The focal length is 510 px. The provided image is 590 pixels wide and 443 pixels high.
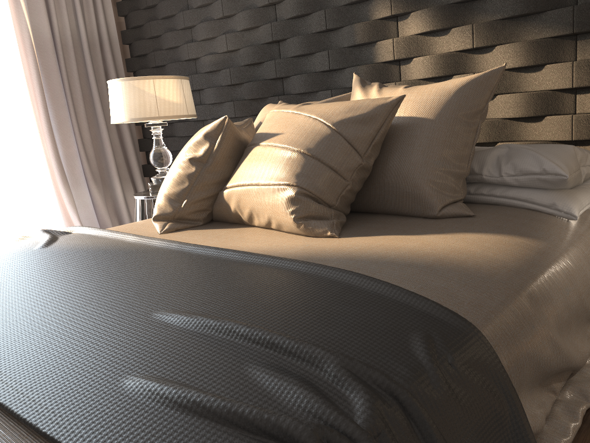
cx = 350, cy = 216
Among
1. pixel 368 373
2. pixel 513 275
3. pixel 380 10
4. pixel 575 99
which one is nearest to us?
pixel 368 373

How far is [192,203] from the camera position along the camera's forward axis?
1.76m

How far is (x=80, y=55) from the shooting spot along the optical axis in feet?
12.0

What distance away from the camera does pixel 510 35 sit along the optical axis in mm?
2070

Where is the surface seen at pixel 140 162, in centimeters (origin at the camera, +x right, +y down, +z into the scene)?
(-164, -42, 397)

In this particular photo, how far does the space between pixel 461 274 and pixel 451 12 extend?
147cm

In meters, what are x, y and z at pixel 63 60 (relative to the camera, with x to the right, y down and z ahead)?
(-1.97, -1.07, 3.48)

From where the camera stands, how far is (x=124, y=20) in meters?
3.86

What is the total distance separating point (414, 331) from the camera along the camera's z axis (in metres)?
0.86

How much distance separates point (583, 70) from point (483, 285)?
1214mm

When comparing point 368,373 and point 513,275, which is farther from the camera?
point 513,275

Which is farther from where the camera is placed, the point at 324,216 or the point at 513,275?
the point at 324,216

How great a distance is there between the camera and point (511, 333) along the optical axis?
1.00 meters

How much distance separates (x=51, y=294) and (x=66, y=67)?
303cm

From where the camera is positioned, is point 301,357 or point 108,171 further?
point 108,171

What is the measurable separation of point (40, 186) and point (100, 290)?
274cm

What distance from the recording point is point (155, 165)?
2.89 meters

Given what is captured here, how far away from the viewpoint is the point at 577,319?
1.30 meters

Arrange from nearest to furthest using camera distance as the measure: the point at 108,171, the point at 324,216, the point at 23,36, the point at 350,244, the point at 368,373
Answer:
the point at 368,373 → the point at 350,244 → the point at 324,216 → the point at 23,36 → the point at 108,171

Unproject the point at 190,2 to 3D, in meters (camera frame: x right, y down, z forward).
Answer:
(-1.03, -1.38, 3.27)

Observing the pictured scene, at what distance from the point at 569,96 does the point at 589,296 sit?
0.96m

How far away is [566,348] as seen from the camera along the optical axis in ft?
3.82

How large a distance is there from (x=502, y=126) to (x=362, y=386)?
1703mm
